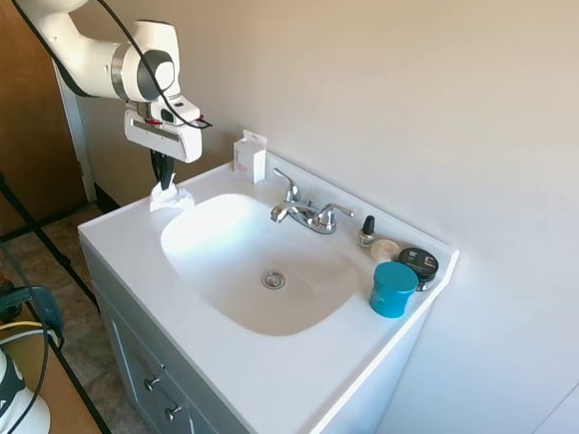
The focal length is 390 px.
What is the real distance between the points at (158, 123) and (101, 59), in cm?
17.1
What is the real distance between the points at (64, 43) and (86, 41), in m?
0.06
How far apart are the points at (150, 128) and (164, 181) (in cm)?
11.9
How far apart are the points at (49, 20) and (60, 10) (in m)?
0.07
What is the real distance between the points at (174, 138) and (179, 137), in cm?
1.9
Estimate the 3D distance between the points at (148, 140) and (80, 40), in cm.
23.7
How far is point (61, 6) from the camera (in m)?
0.47
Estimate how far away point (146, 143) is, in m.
0.83
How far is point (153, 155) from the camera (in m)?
0.85
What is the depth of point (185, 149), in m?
0.76
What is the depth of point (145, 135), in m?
0.83
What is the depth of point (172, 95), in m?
0.75
